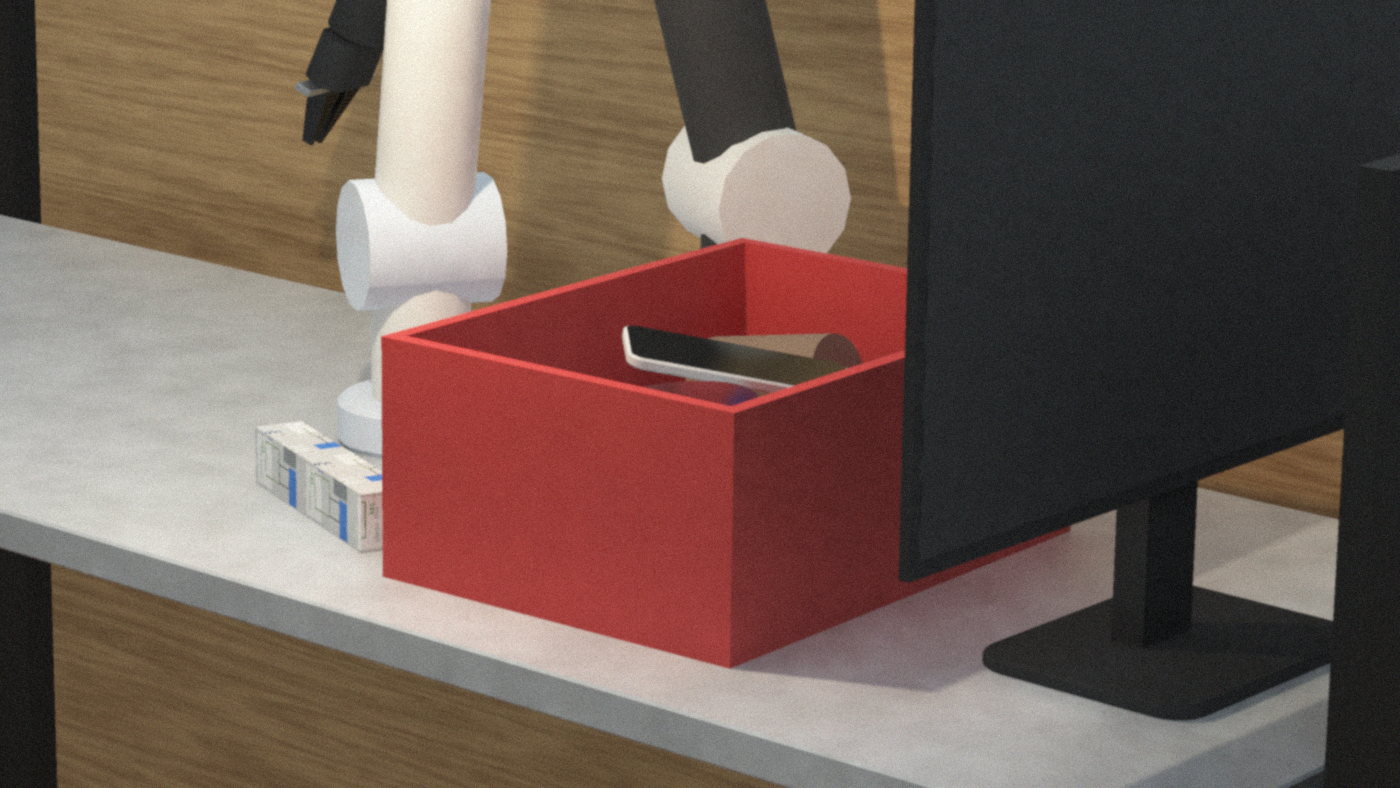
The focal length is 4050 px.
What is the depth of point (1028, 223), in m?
2.419
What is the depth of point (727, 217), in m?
3.075
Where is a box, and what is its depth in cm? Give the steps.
Location: (322, 482)
Opposite edges: (303, 512), (345, 449)
Apparent size = √((345 - 303)² + (512 - 449)²) = 76 px
Physical size ≈ 5.4 cm
Depth = focal length × physical size / apparent size = 4050 × 5.4 / 76 = 287.8 cm
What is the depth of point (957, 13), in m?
2.328
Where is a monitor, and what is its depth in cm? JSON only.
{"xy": [1131, 304], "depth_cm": 251.7}
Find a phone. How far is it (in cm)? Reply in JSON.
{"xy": [720, 360], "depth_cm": 277.7}
